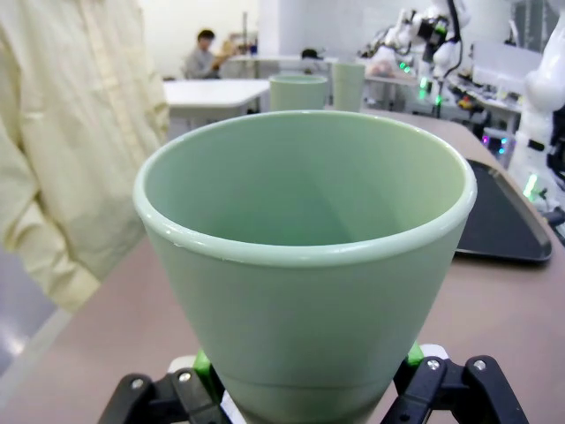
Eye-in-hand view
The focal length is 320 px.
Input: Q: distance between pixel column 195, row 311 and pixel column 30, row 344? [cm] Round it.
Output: Roughly 156 cm in a straight line.
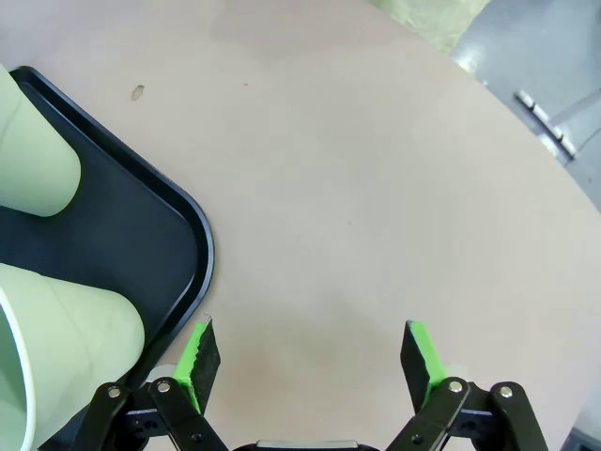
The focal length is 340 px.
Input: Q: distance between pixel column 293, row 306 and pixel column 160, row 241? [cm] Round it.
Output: Roughly 11 cm in a straight line.
